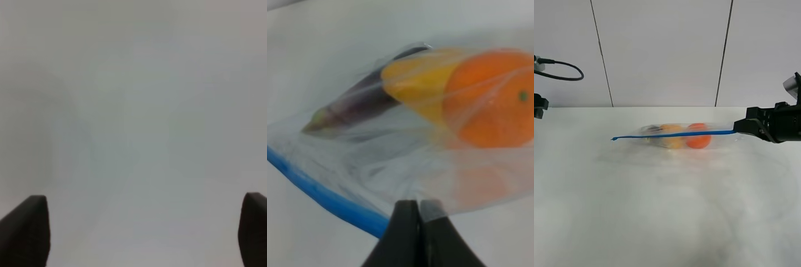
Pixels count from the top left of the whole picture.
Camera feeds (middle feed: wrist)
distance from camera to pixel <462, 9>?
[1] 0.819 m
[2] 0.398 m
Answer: [2]
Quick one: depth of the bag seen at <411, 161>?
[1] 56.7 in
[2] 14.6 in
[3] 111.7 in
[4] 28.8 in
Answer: [2]
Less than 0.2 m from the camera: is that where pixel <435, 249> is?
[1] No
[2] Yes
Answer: [2]
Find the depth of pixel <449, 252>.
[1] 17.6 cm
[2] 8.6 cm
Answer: [2]
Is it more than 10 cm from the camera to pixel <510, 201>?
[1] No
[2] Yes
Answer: [2]
